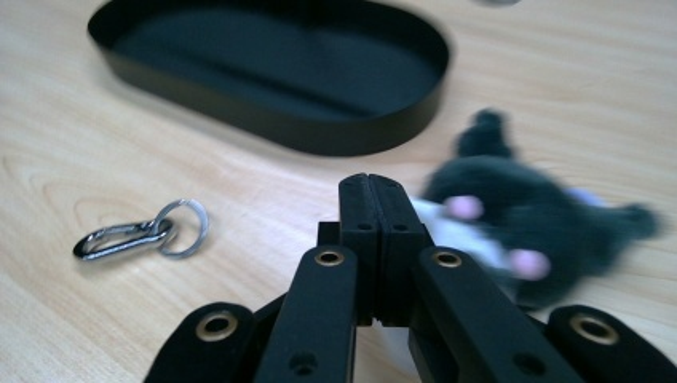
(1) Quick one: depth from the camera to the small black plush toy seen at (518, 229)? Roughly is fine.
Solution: Measured from the camera, the small black plush toy seen at (518, 229) is 14 centimetres away.
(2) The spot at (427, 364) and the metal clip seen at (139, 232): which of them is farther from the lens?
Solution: As for the spot at (427, 364) and the metal clip seen at (139, 232), the farther away is the metal clip seen at (139, 232).
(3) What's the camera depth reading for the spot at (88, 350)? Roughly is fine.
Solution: The z-distance from the camera to the spot at (88, 350) is 15 centimetres.
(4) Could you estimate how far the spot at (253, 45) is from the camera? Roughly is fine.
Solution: The range from the camera to the spot at (253, 45) is 29 centimetres.
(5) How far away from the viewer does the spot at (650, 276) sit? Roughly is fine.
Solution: From the lens, the spot at (650, 276) is about 16 centimetres away.
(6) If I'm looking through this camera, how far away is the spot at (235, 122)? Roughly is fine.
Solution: The camera is separated from the spot at (235, 122) by 23 centimetres.
